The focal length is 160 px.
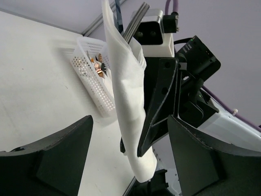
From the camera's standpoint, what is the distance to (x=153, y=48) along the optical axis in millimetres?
229

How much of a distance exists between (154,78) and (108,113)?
1.432 ft

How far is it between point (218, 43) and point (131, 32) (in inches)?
26.97

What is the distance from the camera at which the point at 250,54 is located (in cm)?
63.5

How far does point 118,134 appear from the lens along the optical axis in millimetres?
689

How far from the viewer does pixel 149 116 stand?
0.188 meters

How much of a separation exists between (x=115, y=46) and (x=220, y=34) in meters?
0.710

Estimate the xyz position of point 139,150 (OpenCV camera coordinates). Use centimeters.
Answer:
(0.8, 5.5, 17.6)

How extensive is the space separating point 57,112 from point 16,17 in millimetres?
358

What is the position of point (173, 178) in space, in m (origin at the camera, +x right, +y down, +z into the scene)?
(0.133, 0.249, 0.508)

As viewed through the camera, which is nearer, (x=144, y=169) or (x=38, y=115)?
(x=144, y=169)

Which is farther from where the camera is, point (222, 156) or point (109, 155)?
point (109, 155)

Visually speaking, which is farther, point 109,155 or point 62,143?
point 109,155

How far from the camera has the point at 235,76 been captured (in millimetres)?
665

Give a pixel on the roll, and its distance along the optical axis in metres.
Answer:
(126,98), 0.142 metres

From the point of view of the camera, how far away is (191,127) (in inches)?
4.38

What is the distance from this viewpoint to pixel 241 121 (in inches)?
13.84

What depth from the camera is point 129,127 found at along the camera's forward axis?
16.1cm
